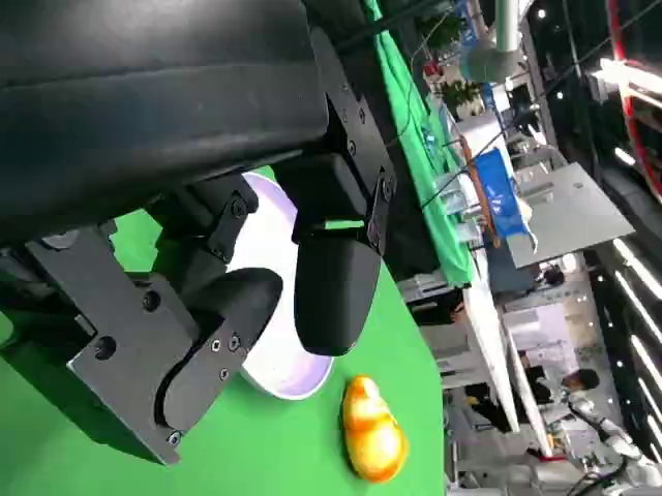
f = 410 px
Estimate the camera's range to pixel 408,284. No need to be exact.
42 inches
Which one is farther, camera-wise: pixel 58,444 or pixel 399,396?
pixel 399,396
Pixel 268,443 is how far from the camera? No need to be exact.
12 inches
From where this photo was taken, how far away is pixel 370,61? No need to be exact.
33 inches
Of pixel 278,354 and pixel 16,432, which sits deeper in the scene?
pixel 278,354
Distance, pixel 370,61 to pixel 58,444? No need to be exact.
33 inches
